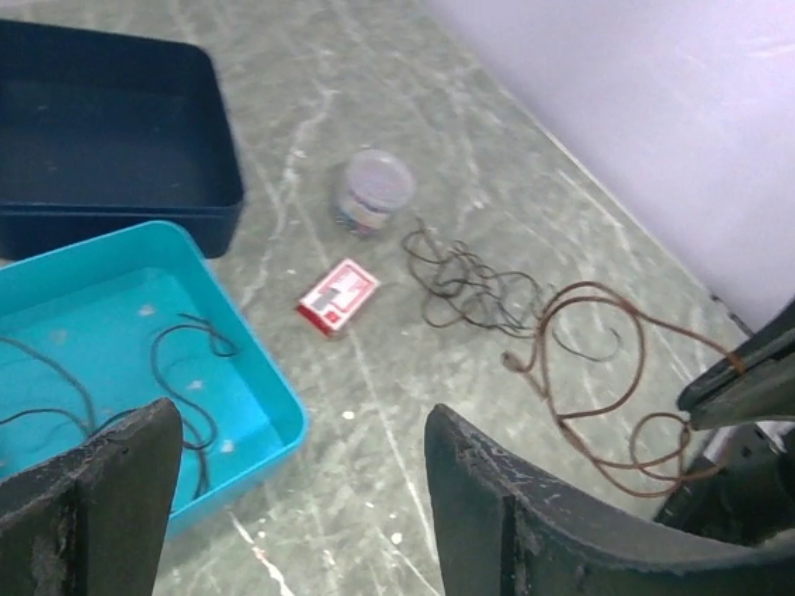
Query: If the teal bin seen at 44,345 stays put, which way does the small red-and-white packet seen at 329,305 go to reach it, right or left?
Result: Left
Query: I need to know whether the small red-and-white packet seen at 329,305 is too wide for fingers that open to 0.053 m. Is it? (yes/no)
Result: No
